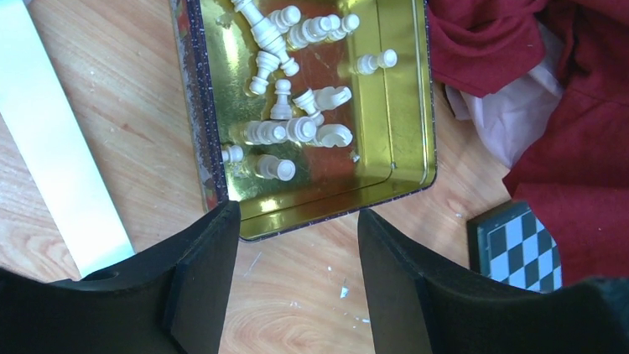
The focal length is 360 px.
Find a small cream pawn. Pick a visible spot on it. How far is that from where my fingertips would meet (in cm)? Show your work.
Where the fingertips would meet: pixel (297, 214), depth: about 14.9 cm
Small cream pawn: pixel (370, 62), depth: about 28.8 cm
Forward = object depth - fingertip depth = 28.8 - 14.9 = 13.9 cm
Right of the fingertips: about 5.8 cm
Down from the fingertips: about -10.3 cm
Distance = sqrt(forward^2 + right^2 + down^2) = sqrt(13.9^2 + 5.8^2 + (-10.3)^2) = 18.2 cm
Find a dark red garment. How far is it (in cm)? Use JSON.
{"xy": [578, 175], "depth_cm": 29.1}
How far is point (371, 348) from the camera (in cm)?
33.6
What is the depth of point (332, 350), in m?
0.31
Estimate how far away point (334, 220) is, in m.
0.30
